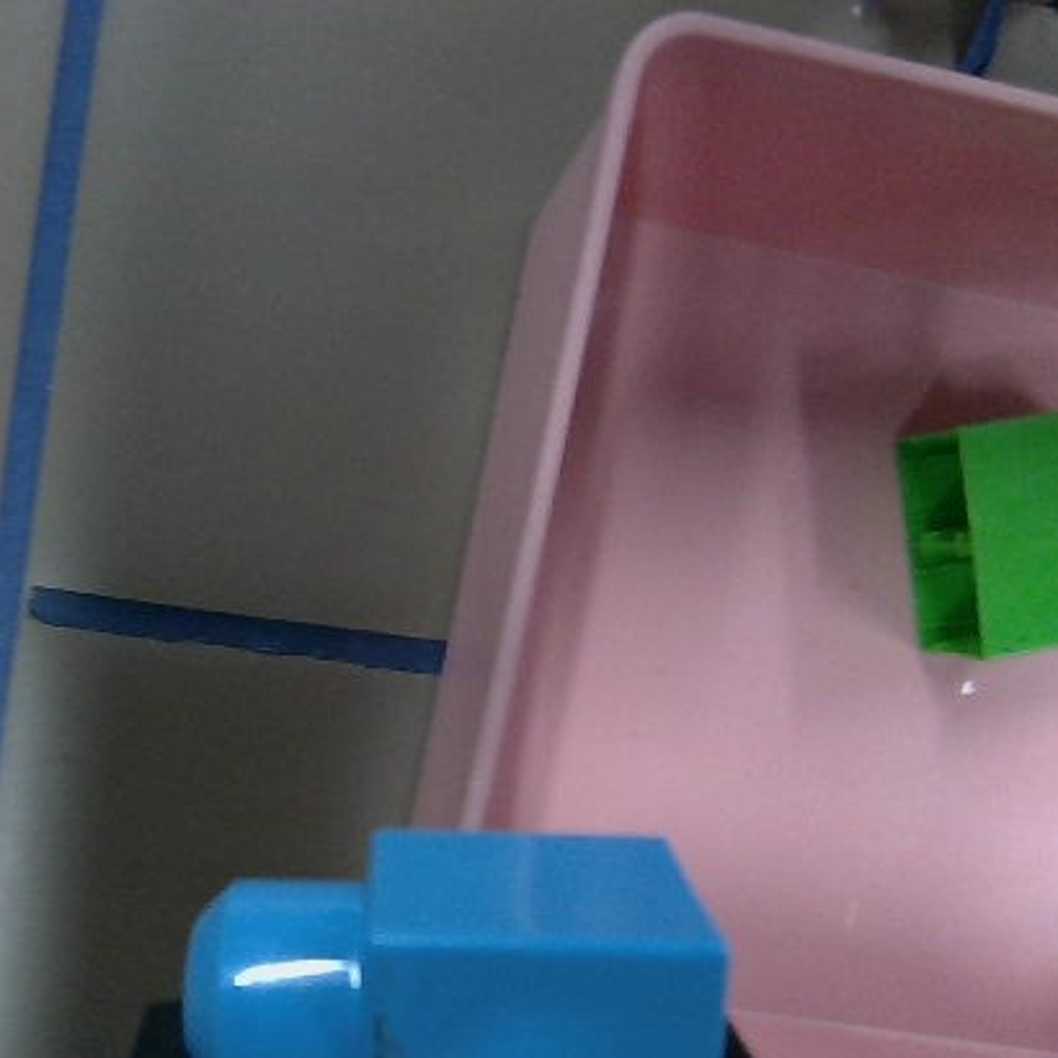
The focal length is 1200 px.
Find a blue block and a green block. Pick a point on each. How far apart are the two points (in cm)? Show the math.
Blue block: at (507, 1018), depth ≈ 12.1 cm
Green block: at (1023, 568), depth ≈ 31.8 cm
Difference across the image ≈ 17.1 cm
Depth difference = 31.8 - 12.1 = 19.7 cm
Total distance = sqrt(difference across the image^2 + depth difference^2) = sqrt(17.1^2 + 19.7^2) = 26.1 cm
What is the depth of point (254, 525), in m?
0.335
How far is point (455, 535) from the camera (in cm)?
34.1
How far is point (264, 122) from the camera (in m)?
0.326
